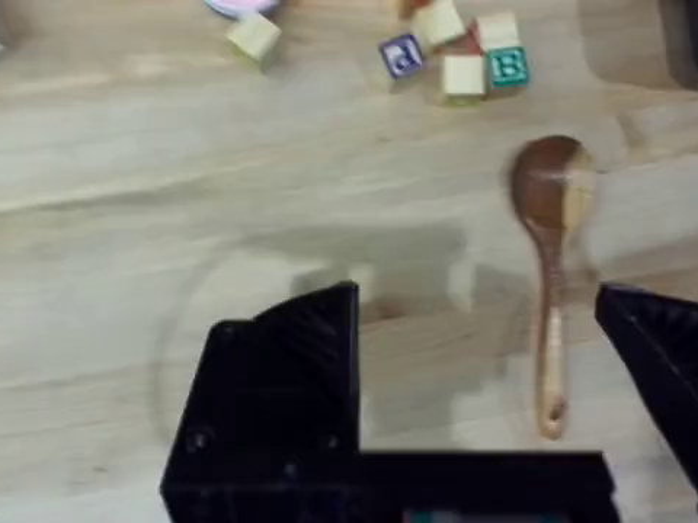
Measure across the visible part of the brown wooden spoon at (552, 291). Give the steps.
Real size: about 23.8 cm
Opposite edges: (552, 137), (552, 438)
Size in pixels = 438 - 137 = 301 px
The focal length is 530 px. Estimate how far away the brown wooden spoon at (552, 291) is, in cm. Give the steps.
Distance from the camera = focal length * real size / size in pixels = 530 * 23.8 / 301 = 41.9 cm
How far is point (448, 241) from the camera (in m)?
0.432
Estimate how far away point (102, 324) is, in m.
0.415
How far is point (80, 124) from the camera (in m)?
0.426
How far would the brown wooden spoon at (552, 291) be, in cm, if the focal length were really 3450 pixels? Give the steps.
Distance from the camera = focal length * real size / size in pixels = 3450 * 23.8 / 301 = 272.8 cm
